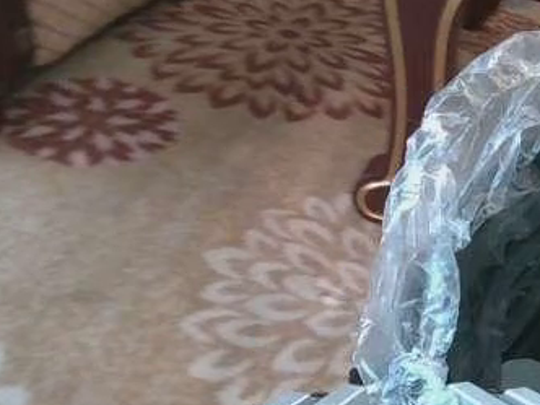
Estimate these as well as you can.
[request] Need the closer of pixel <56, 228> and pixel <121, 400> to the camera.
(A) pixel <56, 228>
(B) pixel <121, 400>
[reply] B
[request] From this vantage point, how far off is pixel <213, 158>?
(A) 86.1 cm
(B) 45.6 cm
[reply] A
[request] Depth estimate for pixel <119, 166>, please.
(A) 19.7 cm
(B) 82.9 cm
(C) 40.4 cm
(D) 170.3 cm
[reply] B
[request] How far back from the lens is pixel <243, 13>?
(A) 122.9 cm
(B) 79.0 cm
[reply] A
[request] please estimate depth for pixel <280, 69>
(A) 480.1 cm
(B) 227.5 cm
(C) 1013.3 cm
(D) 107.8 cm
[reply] D
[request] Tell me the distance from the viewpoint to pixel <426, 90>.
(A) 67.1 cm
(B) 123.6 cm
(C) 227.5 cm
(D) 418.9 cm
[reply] A
